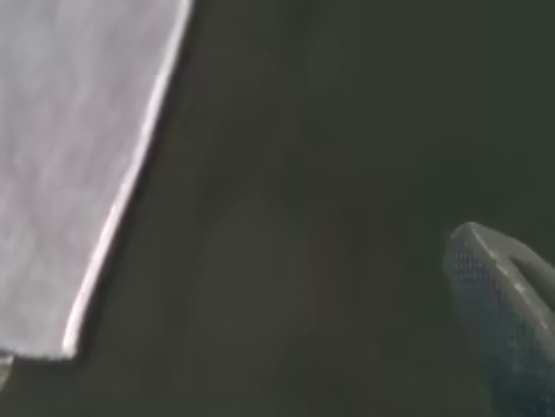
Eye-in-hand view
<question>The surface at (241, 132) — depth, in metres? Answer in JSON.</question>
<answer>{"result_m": 0.384}</answer>
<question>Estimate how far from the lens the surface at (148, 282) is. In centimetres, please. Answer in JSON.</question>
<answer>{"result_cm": 34.8}</answer>
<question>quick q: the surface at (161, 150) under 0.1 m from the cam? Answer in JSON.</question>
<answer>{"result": false}</answer>
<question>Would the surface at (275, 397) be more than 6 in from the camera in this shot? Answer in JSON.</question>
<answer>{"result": true}</answer>
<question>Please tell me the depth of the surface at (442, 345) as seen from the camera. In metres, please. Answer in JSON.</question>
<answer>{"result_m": 0.385}</answer>
